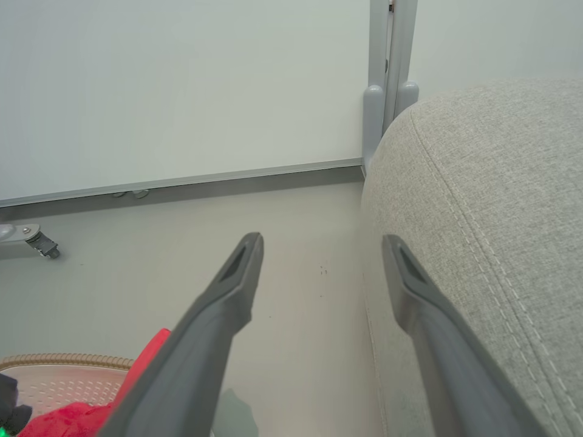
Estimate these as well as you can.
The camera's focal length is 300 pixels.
Point to the seat.
=> (561, 213)
Is there an upright post in this image? (Y/N)
=> Y
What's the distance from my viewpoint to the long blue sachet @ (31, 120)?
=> can't see any long blue sachet
